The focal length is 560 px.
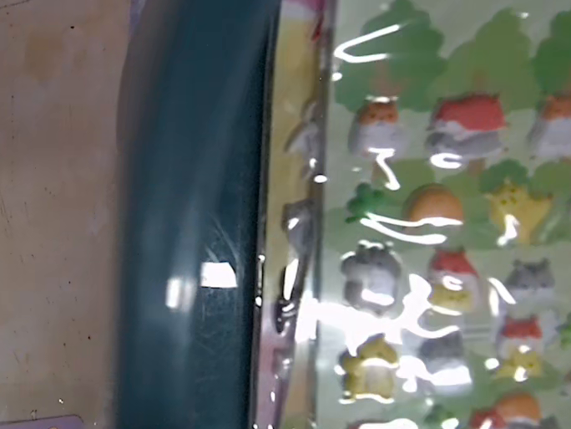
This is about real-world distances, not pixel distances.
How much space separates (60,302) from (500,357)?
0.144 m

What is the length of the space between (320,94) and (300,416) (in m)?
0.054

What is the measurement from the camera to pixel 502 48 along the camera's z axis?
0.103m

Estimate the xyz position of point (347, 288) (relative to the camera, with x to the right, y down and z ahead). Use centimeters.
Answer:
(0.9, 1.2, 10.6)

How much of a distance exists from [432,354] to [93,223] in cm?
13.5

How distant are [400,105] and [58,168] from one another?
143mm

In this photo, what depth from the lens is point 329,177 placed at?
9.9 centimetres

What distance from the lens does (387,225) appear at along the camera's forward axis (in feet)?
0.347

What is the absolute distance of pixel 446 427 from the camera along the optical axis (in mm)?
122

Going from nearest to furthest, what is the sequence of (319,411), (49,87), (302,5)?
(302,5), (319,411), (49,87)

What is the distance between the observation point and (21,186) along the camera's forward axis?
0.627ft

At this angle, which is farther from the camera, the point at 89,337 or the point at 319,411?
the point at 89,337

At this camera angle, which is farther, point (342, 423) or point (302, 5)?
point (342, 423)

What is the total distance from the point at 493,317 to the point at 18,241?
0.151 meters

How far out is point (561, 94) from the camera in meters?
0.110

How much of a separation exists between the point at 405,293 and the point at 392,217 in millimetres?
14

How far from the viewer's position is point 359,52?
0.309 feet

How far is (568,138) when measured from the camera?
0.372ft

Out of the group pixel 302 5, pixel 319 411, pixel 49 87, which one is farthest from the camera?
pixel 49 87

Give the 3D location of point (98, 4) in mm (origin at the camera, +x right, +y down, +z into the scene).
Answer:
(-73, -78, 209)

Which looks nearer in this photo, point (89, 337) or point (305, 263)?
point (305, 263)

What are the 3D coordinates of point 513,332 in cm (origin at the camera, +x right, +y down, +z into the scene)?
(3.9, 2.0, 12.2)

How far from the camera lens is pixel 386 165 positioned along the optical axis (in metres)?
0.102
